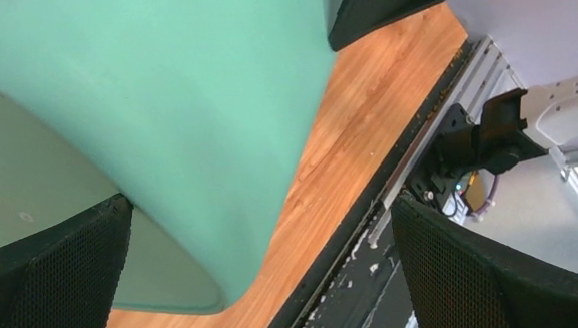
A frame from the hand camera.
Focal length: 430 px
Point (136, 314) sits 37 centimetres from the camera.
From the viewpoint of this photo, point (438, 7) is 75 centimetres away.
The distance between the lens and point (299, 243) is 49 centimetres.
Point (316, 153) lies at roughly 53 centimetres from the camera.
